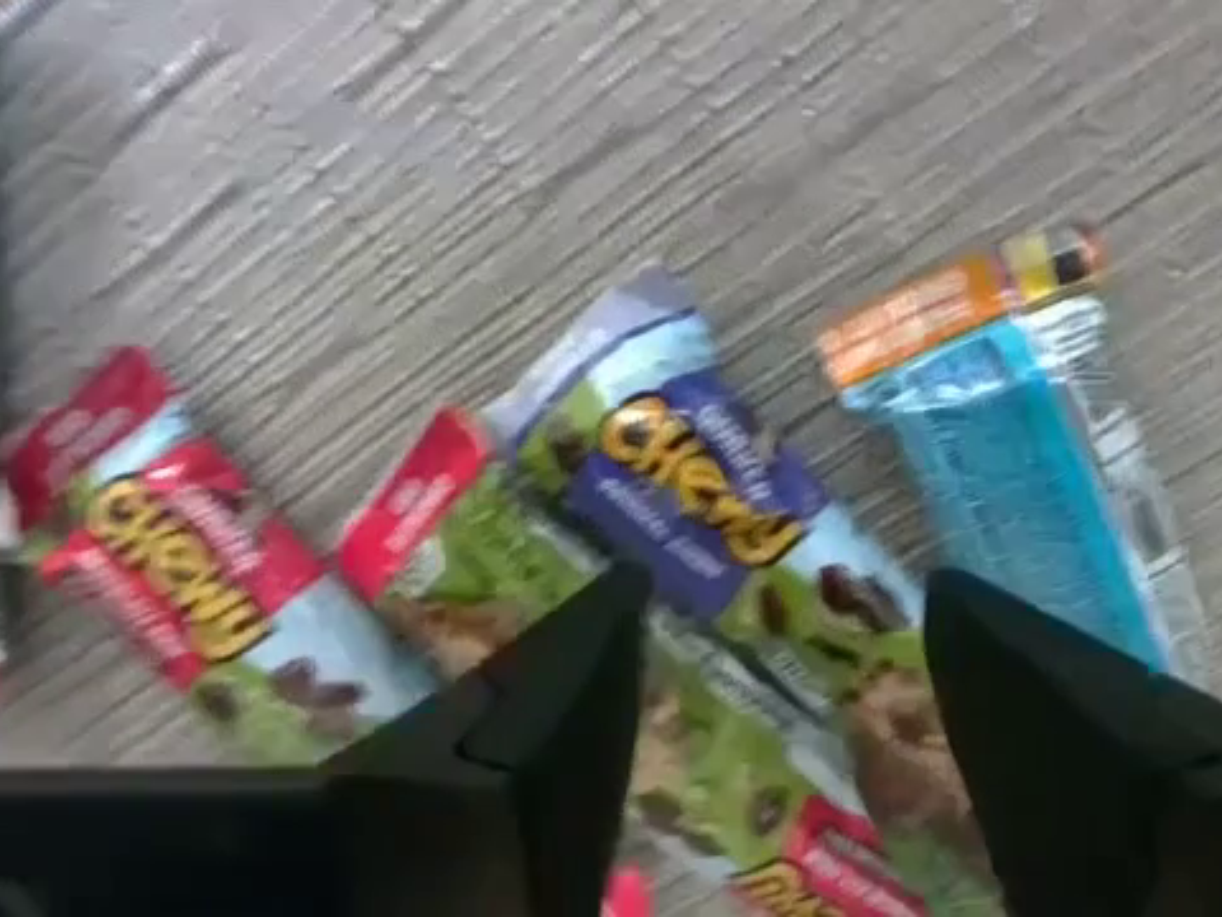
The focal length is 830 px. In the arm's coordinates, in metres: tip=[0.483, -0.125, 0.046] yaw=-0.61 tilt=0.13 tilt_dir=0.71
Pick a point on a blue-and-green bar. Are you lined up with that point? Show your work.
Blue-and-green bar: at (721, 497)
Where the gripper would land: (789, 563)
Offset right in the picture ~ -0.010 m
Offset up in the picture ~ 0.010 m
Picture right, in the arm's axes = (cos(yaw), sin(yaw)) = (cos(-0.61), sin(-0.61)) = (0.820, -0.573)
Picture up, in the arm's axes = (-sin(yaw), cos(yaw)) = (0.573, 0.820)
Move = offset right * picture right + offset up * picture up = -0.010 * (0.820, -0.573) + 0.010 * (0.573, 0.820) = (-0.002, 0.014) m
New position = tip + move = (0.483, -0.125) + (-0.002, 0.014) = (0.481, -0.111) m
Length of the move = sqrt((-0.002)**2 + 0.014**2) = 0.014 m
Lined up (within 0.02 m)? 0.014 < 0.02, so yes
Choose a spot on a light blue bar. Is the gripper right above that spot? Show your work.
Light blue bar: at (1024, 485)
Where the gripper would land: (789, 563)
Offset right in the picture ~ 0.036 m
Offset up in the picture ~ 0.013 m
Picture right, in the arm's axes = (cos(yaw), sin(yaw)) = (cos(-0.61), sin(-0.61)) = (0.820, -0.573)
Picture up, in the arm's axes = (-sin(yaw), cos(yaw)) = (0.573, 0.820)
Move = offset right * picture right + offset up * picture up = 0.036 * (0.820, -0.573) + 0.013 * (0.573, 0.820) = (0.037, -0.010) m
New position = tip + move = (0.483, -0.125) + (0.037, -0.010) = (0.520, -0.135) m
Length of the move = sqrt(0.037**2 + (-0.010)**2) = 0.038 m
Lined up (within 0.02 m)? 0.038 >= 0.02, so no
